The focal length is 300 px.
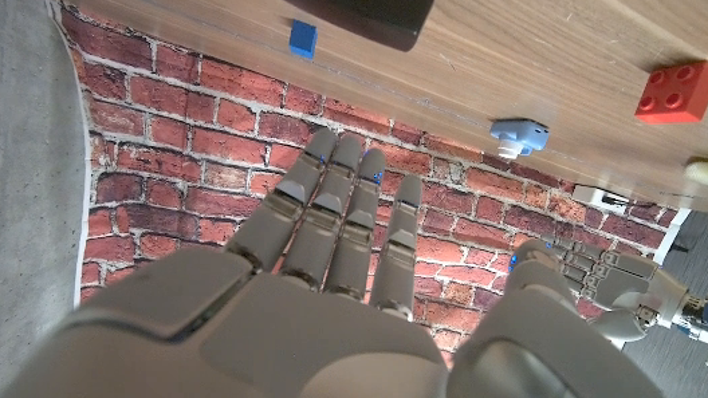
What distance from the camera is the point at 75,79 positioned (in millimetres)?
595

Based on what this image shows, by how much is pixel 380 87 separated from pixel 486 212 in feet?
1.657

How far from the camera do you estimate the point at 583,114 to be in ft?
1.146

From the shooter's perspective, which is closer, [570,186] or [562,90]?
[562,90]

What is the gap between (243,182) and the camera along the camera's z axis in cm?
78.4

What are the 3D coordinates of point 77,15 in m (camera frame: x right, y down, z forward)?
(-0.540, -0.329, 0.638)

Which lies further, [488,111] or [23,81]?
[23,81]

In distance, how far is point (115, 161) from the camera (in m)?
0.727

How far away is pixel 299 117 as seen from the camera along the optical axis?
77.7 centimetres

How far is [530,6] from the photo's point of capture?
0.200 m

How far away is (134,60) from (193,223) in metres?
0.353

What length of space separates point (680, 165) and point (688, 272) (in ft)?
5.400

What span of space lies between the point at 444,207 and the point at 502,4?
64.3cm

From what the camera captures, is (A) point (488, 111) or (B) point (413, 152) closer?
(A) point (488, 111)

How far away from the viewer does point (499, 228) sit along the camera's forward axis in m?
0.842

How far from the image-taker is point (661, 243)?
37.21 inches

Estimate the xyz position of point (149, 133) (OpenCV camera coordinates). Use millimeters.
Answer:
(-479, -139, 736)

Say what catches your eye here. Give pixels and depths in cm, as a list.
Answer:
- small blue cube (301, 35): 34.7 cm
- red block (679, 89): 20.3 cm
